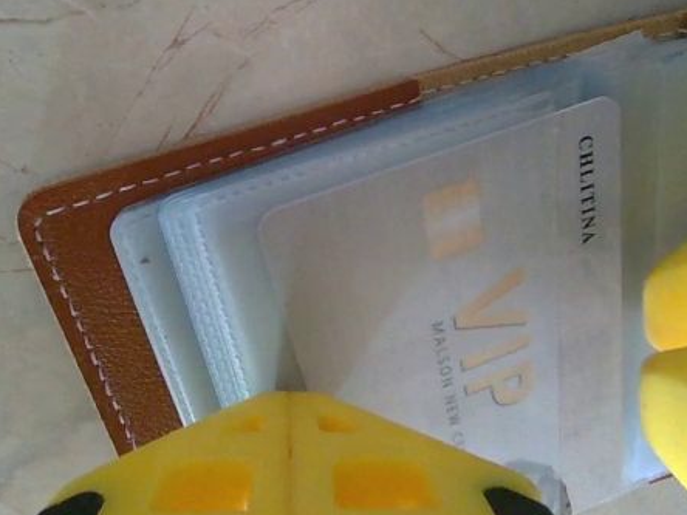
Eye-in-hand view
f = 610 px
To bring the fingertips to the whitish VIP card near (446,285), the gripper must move 0.02 m right, 0.02 m up and 0.01 m forward.
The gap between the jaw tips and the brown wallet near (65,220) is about 0.05 m.
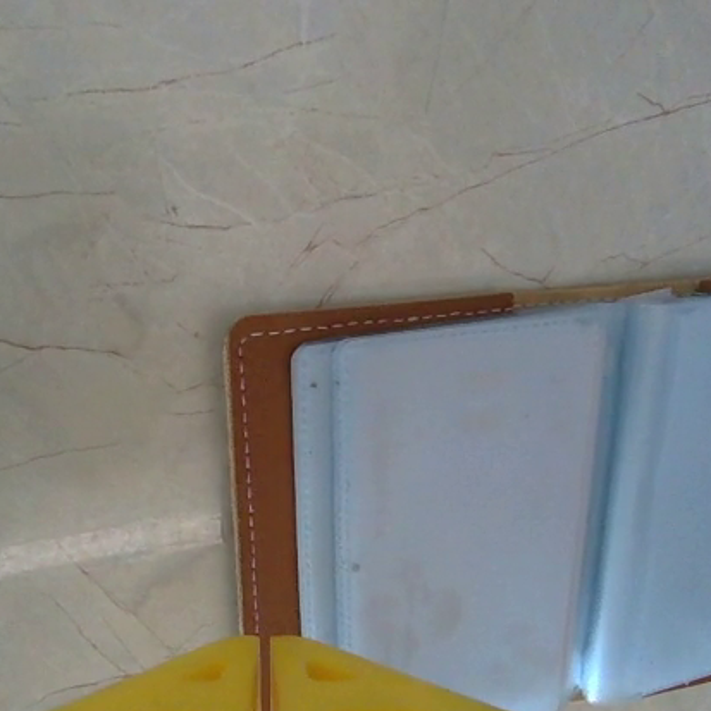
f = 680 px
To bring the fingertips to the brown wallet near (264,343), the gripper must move 0.00 m left, 0.03 m up and 0.05 m forward.
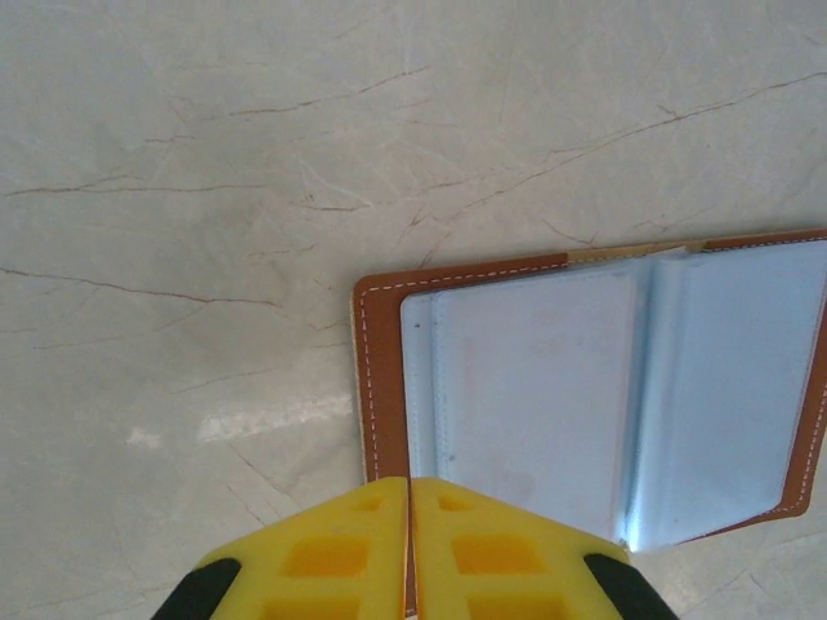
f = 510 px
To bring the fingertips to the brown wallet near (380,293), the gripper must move 0.01 m left, 0.02 m up and 0.04 m forward.
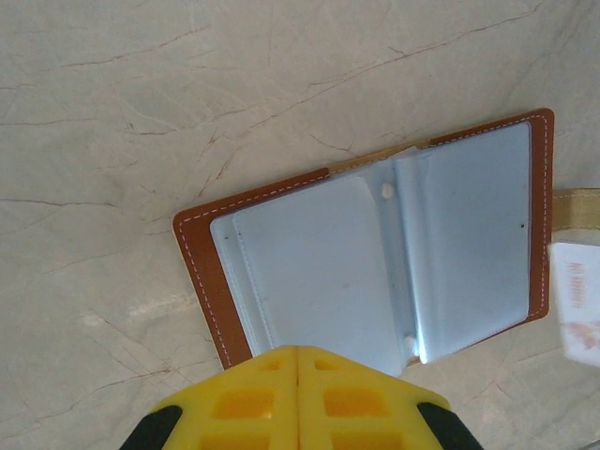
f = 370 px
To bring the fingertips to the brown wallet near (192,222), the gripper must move 0.03 m left, 0.02 m up and 0.04 m forward.
